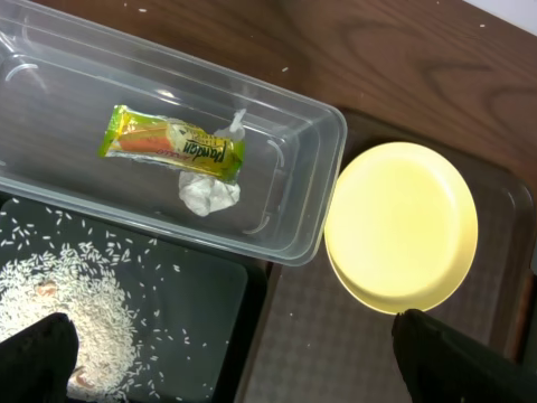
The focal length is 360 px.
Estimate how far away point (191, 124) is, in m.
0.339
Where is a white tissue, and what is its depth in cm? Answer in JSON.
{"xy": [208, 195], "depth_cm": 34.4}
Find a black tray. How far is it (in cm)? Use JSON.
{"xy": [208, 298], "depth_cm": 37.2}
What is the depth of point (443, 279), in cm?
40.9
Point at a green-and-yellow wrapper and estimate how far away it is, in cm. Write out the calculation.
Position in the image: (145, 138)
Opposite edges: (107, 129), (243, 158)
Span in the image = √((243 − 107)² + (158 − 129)²) = 139 px
Real span ≈ 13.2 cm
Distance from the camera = focal length × real span / span in the image = 360 × 13.2 / 139 = 34.2 cm
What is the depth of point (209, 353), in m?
0.370
